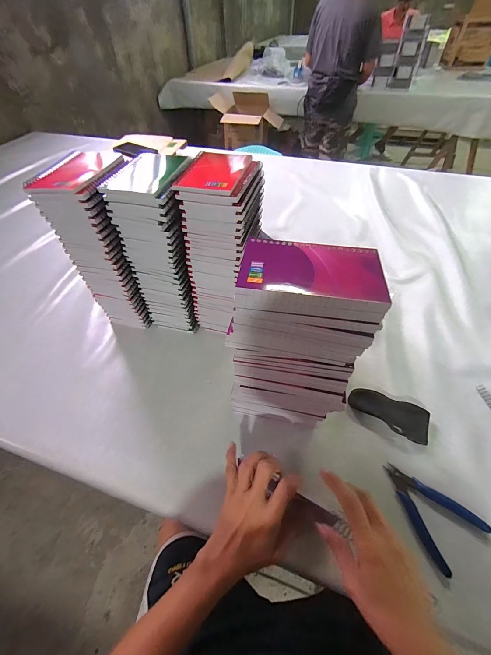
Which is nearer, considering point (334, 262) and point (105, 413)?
point (334, 262)

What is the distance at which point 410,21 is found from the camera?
1588mm

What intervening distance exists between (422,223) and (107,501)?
1346mm

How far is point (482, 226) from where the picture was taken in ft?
2.94

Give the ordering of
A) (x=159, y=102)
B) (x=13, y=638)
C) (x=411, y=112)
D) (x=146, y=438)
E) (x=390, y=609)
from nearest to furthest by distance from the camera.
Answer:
(x=390, y=609) → (x=146, y=438) → (x=13, y=638) → (x=411, y=112) → (x=159, y=102)

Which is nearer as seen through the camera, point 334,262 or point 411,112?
point 334,262

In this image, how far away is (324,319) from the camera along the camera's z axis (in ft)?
0.83

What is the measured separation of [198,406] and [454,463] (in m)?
0.38

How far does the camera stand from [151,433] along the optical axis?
1.425 ft

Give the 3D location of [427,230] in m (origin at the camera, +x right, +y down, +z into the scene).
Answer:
(0.493, -0.262, 0.768)

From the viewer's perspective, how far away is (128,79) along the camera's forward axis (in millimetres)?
1894

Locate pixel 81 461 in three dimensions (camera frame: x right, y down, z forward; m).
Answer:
(-0.233, 0.190, 0.402)

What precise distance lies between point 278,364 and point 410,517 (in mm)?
264

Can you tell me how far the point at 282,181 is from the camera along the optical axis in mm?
949

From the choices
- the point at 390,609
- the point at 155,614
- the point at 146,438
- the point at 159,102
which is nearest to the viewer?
the point at 390,609

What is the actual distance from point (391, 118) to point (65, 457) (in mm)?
2623

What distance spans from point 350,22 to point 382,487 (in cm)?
207.9

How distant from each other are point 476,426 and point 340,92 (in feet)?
6.46

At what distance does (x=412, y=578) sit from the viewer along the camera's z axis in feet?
0.80

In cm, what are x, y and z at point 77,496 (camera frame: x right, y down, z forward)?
(-59.8, 59.9, 100.6)

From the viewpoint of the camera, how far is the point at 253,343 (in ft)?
1.00

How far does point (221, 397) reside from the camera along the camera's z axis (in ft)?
1.50

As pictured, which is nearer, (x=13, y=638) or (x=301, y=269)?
(x=301, y=269)
